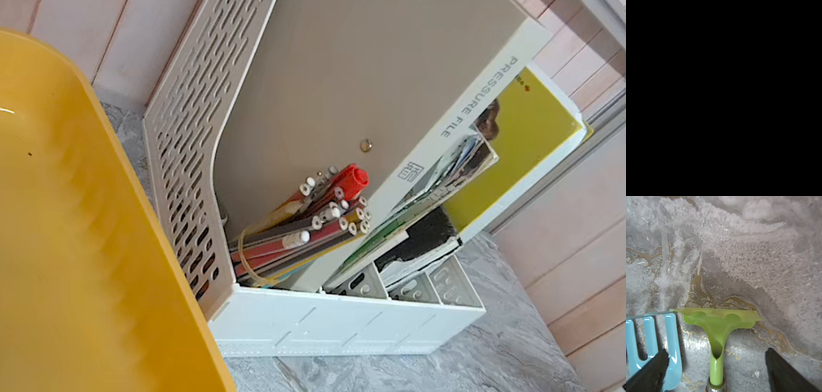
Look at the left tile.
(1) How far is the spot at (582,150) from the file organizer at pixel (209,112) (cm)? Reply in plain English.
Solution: Straight-line distance, the spot at (582,150) to the file organizer at pixel (209,112): 70.8 cm.
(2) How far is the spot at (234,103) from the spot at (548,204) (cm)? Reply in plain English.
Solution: Straight-line distance, the spot at (234,103) to the spot at (548,204): 71.0 cm.
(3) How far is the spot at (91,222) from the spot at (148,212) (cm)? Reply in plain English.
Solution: Straight-line distance, the spot at (91,222) to the spot at (148,212): 6.4 cm.
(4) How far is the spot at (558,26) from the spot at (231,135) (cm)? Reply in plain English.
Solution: Straight-line distance, the spot at (558,26) to the spot at (231,135): 52.9 cm.
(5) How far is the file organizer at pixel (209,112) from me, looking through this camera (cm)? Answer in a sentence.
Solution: Measured from the camera, the file organizer at pixel (209,112) is 39.3 cm away.
